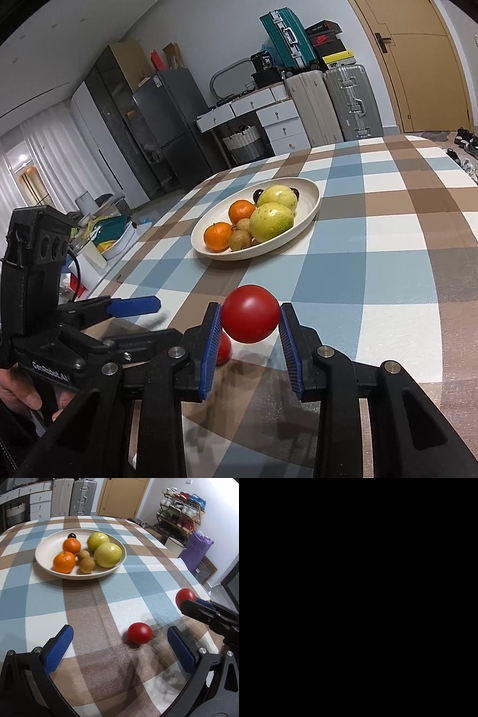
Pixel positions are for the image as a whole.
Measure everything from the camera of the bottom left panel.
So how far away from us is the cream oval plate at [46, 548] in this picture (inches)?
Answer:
9 inches
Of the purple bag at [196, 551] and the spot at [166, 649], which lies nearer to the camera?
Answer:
The spot at [166, 649]
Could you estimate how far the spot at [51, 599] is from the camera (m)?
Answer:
0.18 metres
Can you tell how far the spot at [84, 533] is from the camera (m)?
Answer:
0.31 metres
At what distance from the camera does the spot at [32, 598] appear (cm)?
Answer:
17 centimetres
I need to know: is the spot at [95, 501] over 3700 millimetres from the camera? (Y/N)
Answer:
N
